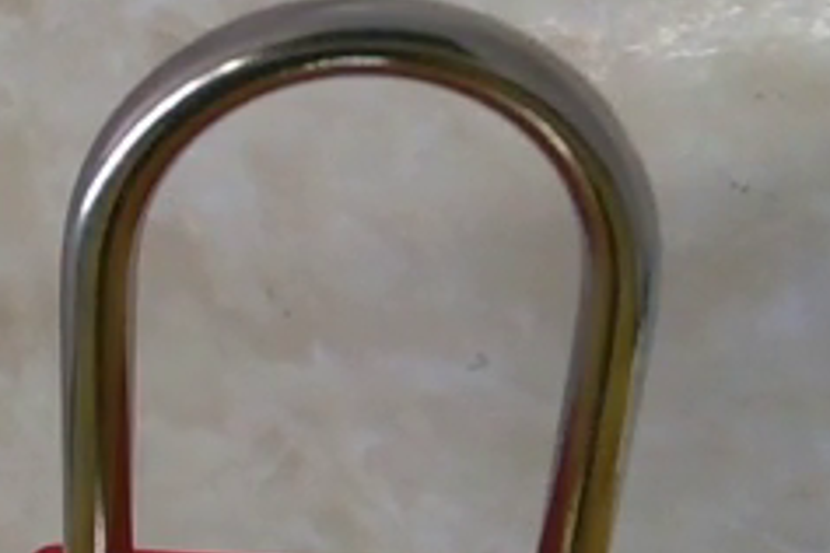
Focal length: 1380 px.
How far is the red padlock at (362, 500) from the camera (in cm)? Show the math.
Actual span ≈ 3.1 cm
Edge pixels: (68, 500), (614, 500)
Span in pixels = 614 - 68 = 546 px
Depth = focal length · actual span / span in pixels = 1380 · 3.1 / 546 = 7.8 cm
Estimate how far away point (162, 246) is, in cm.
36.2
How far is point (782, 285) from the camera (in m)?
0.26
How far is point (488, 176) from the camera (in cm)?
29.3
